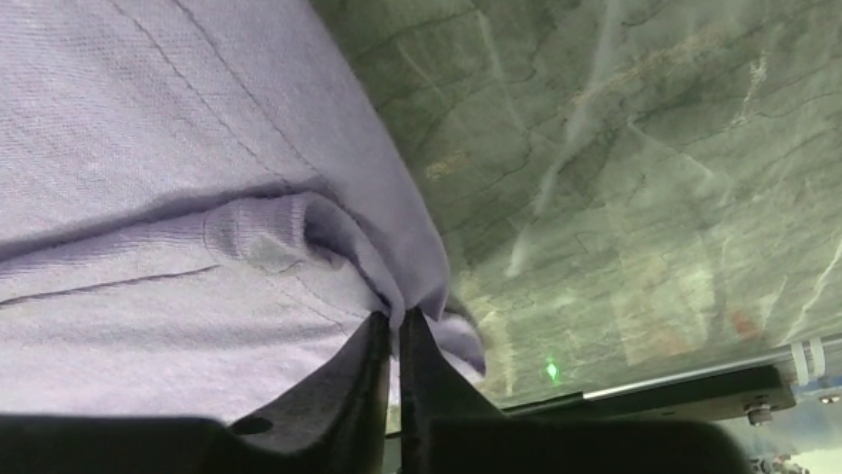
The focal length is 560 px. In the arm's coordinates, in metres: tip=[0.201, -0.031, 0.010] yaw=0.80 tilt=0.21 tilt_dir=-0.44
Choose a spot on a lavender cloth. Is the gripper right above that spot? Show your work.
Lavender cloth: at (187, 207)
Spot straight below the gripper: (394, 312)
Gap right in the picture ~ -0.033 m
Gap up in the picture ~ 0.060 m
Picture right, in the arm's axes = (cos(yaw), sin(yaw)) = (cos(0.80), sin(0.80)) = (0.697, 0.717)
Picture up, in the arm's axes = (-sin(yaw), cos(yaw)) = (-0.717, 0.697)
Move = gap right * picture right + gap up * picture up = -0.033 * (0.697, 0.717) + 0.060 * (-0.717, 0.697) = (-0.066, 0.018) m
New position = tip + move = (0.201, -0.031) + (-0.066, 0.018) = (0.135, -0.013) m
Length of the move = sqrt((-0.066)**2 + 0.018**2) = 0.068 m
Lined up (within 0.02 m)? 0.068 >= 0.02, so no
